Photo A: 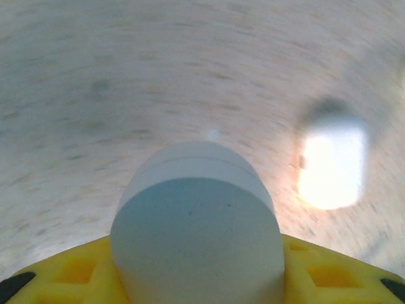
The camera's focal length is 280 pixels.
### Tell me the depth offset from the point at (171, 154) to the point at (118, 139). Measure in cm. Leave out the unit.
6.8

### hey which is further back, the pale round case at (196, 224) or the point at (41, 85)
point at (41, 85)

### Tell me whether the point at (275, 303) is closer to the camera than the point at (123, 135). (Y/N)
Y

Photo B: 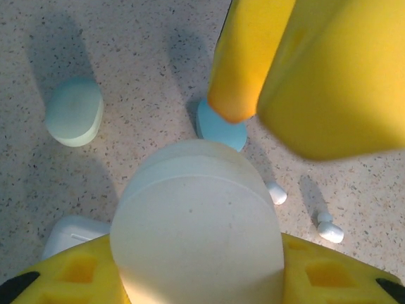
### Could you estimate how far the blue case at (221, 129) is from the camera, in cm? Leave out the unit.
23.5

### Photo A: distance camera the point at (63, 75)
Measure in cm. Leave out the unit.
12.5

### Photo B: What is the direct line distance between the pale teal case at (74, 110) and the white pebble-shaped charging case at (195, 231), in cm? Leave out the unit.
20.0

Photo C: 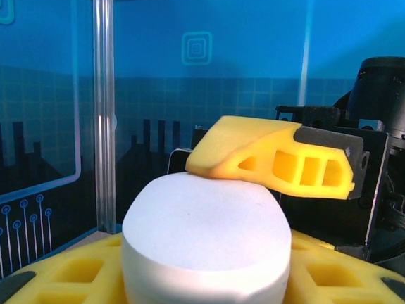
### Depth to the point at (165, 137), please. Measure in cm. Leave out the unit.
70.4

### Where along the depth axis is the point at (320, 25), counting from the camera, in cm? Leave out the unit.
54.4

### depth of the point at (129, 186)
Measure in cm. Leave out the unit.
76.5

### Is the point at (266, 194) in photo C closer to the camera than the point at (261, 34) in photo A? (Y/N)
Y

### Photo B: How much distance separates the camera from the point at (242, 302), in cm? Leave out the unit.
6.4

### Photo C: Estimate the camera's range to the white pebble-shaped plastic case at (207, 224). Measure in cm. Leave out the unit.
6.2

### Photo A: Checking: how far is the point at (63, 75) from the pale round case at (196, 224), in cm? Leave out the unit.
10.6

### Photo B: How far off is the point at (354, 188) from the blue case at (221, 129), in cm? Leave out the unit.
14.3

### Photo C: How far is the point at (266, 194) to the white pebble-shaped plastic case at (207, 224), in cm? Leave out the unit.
2.4

